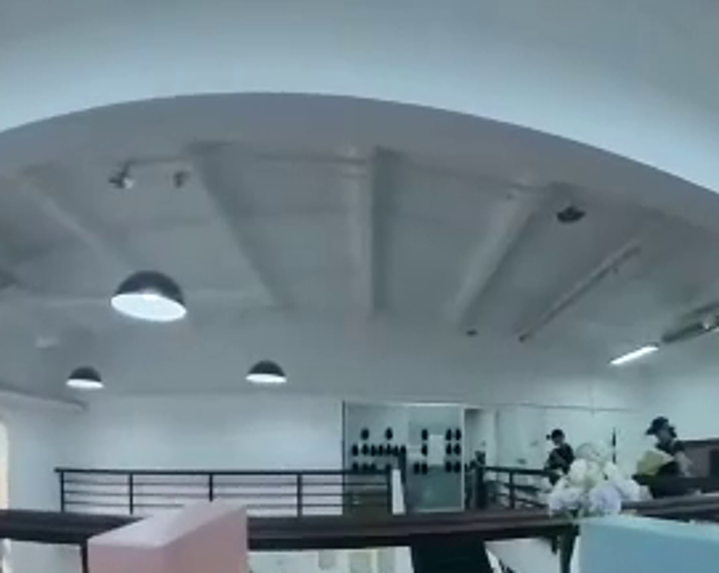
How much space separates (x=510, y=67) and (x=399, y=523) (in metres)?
1.472

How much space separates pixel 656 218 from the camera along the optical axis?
3.321 metres

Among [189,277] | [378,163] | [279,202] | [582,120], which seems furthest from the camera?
[189,277]

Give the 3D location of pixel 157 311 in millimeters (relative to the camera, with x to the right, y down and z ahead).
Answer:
(-1411, 109, 2968)

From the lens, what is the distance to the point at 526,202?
12.105ft

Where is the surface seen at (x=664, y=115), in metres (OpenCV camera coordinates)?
(1.084, -0.774, 1.322)

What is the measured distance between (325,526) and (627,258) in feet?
14.770

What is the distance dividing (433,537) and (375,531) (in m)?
0.143

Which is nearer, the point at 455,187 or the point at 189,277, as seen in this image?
the point at 455,187

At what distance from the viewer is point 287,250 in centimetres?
521.8

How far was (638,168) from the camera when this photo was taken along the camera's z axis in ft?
4.014

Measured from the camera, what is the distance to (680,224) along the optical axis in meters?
3.263

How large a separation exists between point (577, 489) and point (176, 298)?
2842mm

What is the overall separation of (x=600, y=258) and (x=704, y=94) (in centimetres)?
315.7

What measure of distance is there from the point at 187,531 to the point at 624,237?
4577 mm

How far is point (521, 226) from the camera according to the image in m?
4.066

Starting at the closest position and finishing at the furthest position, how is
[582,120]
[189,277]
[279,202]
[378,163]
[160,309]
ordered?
[582,120] < [160,309] < [378,163] < [279,202] < [189,277]

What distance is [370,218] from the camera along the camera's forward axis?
4424 mm

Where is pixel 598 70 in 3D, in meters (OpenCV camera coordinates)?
(0.810, -0.901, 1.389)

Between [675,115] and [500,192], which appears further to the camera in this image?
[500,192]

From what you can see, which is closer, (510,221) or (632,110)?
(632,110)

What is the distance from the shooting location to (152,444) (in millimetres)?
6515

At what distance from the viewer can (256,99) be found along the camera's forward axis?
1.295m
